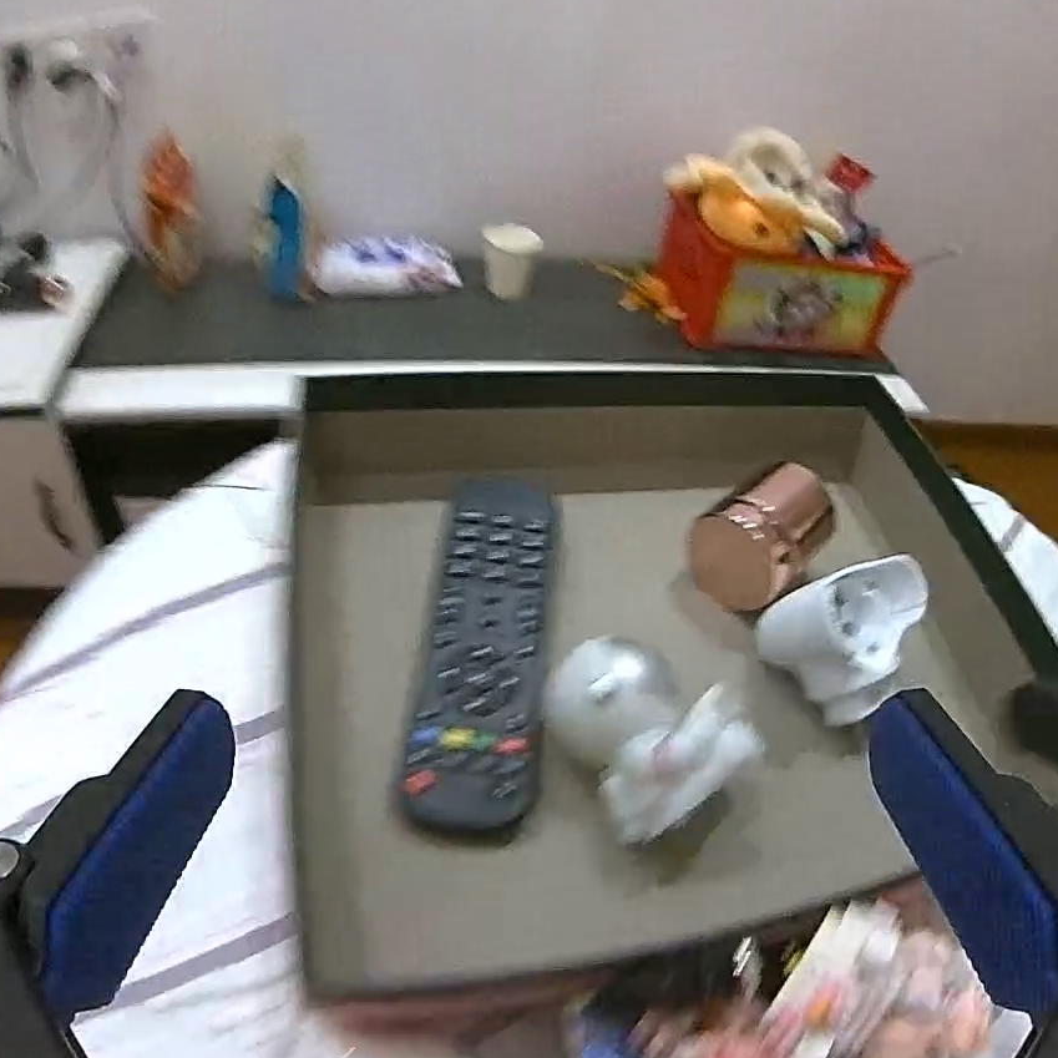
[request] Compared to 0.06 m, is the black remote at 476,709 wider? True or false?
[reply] false
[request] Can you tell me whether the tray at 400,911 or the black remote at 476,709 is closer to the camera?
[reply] the tray
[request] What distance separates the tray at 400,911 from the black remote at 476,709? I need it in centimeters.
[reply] about 7.4 cm
